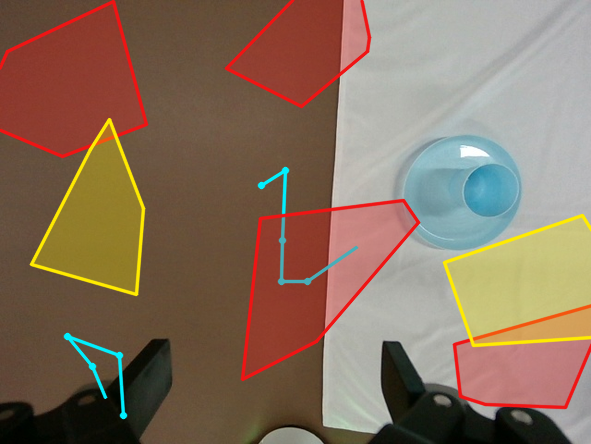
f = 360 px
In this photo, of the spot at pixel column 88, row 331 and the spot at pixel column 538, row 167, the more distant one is the spot at pixel column 88, row 331.
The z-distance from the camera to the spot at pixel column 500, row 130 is 22.1 in.
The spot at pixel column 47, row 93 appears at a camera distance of 23.7 in.
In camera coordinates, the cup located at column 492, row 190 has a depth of 20.8 in.
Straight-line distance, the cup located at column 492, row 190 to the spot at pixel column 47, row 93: 29.0 in.
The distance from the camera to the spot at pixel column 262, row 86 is 22.7 in.
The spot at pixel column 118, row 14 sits 22.5 in from the camera.
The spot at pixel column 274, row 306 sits 25.2 in from the camera.
